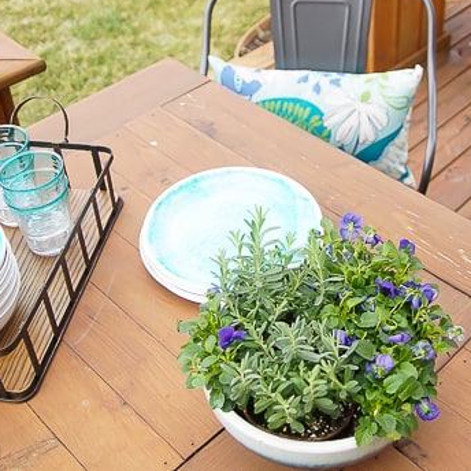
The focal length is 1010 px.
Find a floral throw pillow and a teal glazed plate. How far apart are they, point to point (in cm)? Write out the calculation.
Floral throw pillow: at (337, 108), depth ≈ 182.1 cm
Teal glazed plate: at (215, 221), depth ≈ 143.7 cm
Offset across the image ≈ 26.1 cm
Depth offset = 182.1 - 143.7 = 38.4 cm
Straight-line distance = sqrt(offset across the image^2 + depth offset^2) = sqrt(26.1^2 + 38.4^2) = 46.4 cm
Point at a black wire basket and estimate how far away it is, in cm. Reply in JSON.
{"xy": [25, 325], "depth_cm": 119.0}
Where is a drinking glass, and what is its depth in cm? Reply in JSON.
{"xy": [39, 199], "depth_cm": 134.6}
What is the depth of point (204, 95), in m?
1.716
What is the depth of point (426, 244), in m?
1.395
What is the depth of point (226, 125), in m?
1.643
